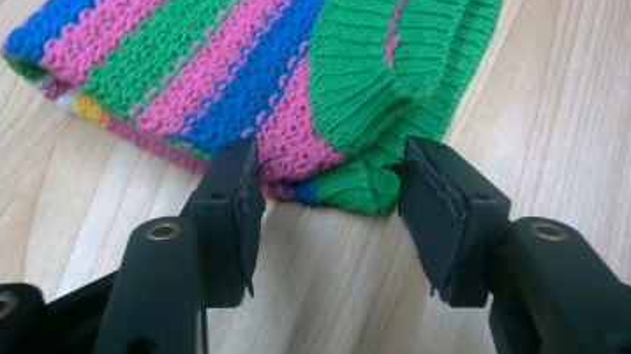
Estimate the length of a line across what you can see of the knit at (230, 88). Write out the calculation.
Real size ≈ 13.8 cm
Edge pixels: (37, 88), (464, 88)
Size in pixels = 464 - 37 = 427 px
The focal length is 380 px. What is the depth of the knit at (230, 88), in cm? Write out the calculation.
Distance = focal length × real size / size in pixels = 380 × 13.8 / 427 = 12.3 cm
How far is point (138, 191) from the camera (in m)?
0.121
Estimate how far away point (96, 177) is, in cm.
12.5
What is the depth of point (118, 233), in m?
0.116
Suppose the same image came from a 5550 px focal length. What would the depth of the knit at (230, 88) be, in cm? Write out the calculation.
Distance = focal length × real size / size in pixels = 5550 × 13.8 / 427 = 179.4 cm
